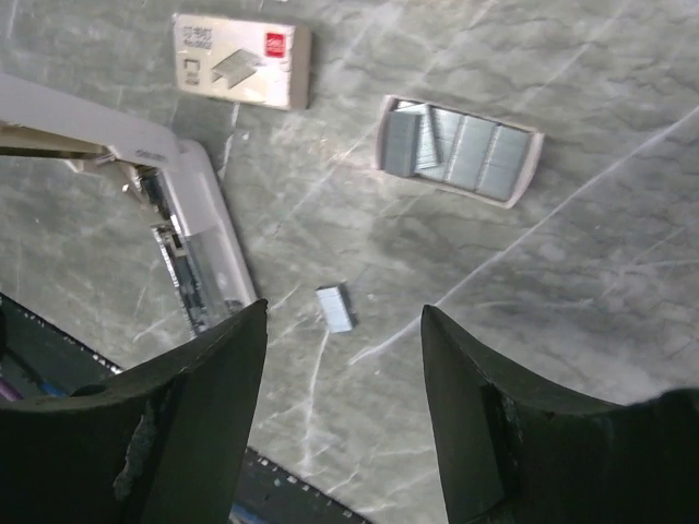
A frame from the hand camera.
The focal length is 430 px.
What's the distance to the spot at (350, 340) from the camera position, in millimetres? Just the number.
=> 224
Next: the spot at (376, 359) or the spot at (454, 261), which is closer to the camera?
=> spot at (454, 261)
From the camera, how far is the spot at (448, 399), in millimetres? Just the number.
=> 102
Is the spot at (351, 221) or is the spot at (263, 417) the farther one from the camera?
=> spot at (263, 417)
